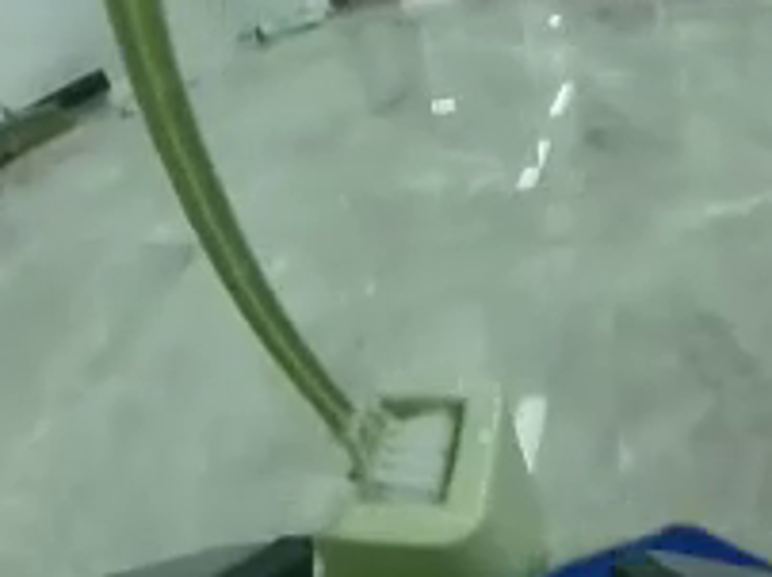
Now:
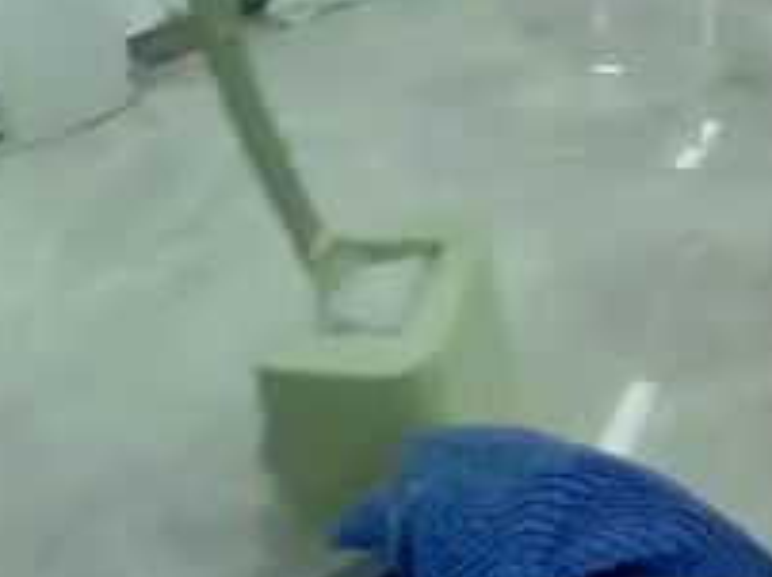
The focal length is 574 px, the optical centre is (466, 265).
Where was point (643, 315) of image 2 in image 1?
[580, 374]
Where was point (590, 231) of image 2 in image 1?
[510, 305]
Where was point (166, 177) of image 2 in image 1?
[59, 305]
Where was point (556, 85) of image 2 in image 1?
[431, 161]
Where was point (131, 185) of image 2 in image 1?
[23, 318]
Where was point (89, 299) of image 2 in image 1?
[28, 454]
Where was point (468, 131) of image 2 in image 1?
[363, 220]
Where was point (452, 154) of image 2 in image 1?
[357, 246]
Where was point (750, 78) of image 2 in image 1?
[605, 132]
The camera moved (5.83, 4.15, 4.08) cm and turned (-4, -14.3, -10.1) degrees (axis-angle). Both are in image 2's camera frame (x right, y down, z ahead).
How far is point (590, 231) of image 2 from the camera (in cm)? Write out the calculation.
Same point in image 1: (510, 305)
Lens distortion: small
With the camera's turn undone = (510, 305) rotated by (4, 14.3, 10.1) degrees = (654, 286)
Parallax in x = 654 - 590 = 64 px
Pixels from centre = 654 - 466 = 188 px
Depth = (focal length · move right - pixels from centre · move ahead) / parallax = (574 · 5.83 - 188 · 4.08) / 64 = (3346.42 - 767.04) / 64 = 2579.38 / 64 = 40.3 cm
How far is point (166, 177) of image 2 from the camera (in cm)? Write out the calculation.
Same point in image 1: (59, 305)
Lens distortion: too large to triangulate
Depth ≈ 70.2 cm
